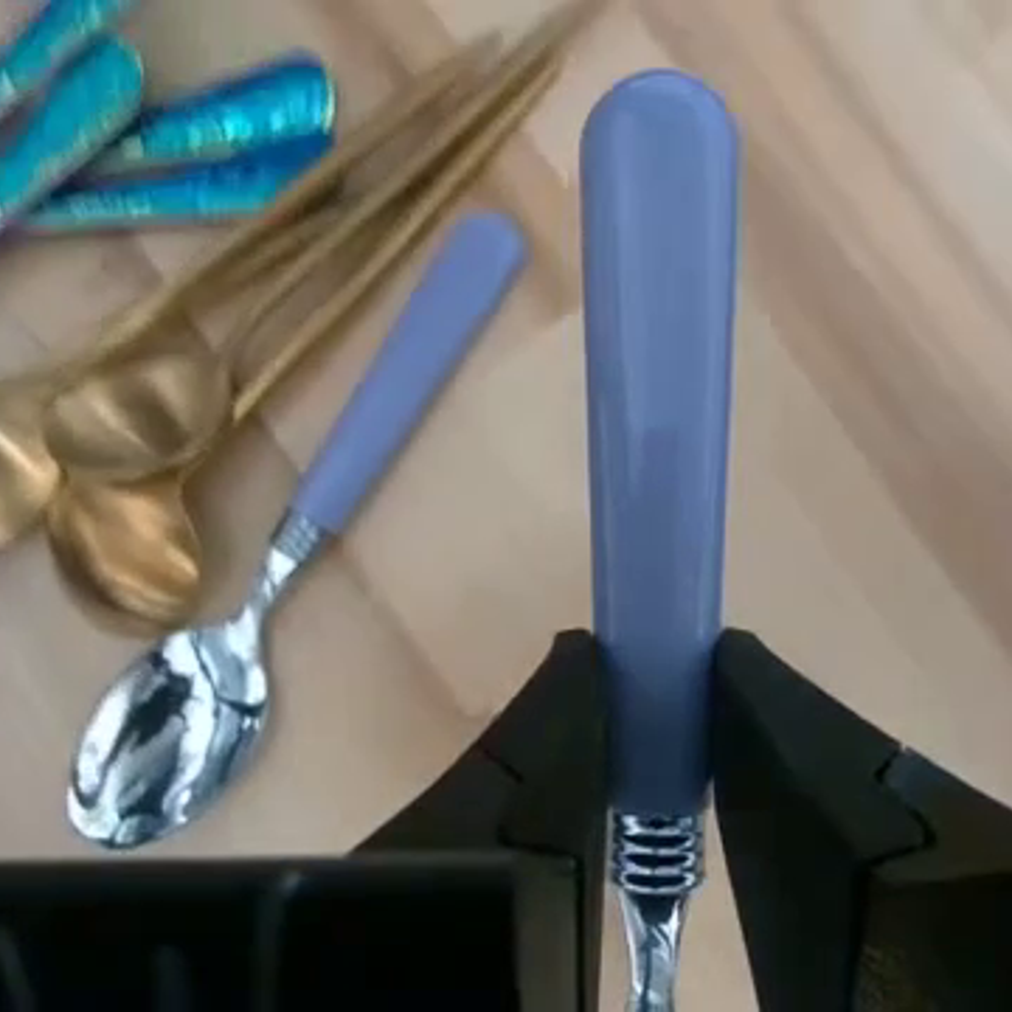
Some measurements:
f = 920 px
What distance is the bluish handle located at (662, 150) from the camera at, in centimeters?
~9.6 centimeters

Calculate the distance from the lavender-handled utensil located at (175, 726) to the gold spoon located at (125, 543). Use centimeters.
~4.3 centimeters

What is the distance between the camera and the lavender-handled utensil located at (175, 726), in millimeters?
~198 millimeters

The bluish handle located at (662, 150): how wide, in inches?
~0.6 inches

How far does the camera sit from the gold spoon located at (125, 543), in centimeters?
~20.6 centimeters

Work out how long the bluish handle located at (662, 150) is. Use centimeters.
~7.9 centimeters

